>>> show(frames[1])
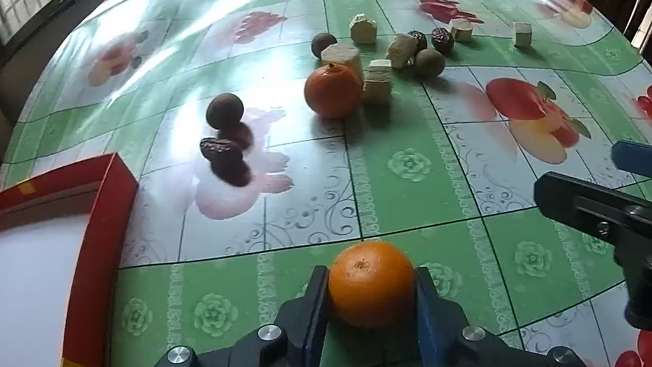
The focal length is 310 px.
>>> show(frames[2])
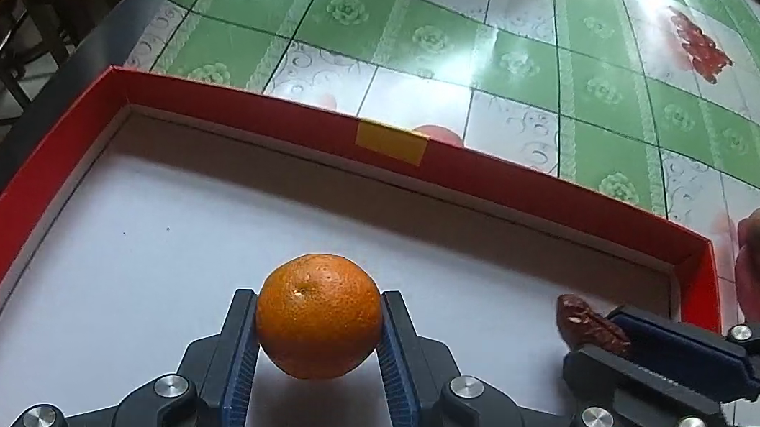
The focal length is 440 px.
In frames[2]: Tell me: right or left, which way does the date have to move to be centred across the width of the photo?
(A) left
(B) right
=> A
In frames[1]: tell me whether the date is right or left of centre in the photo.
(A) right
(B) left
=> B
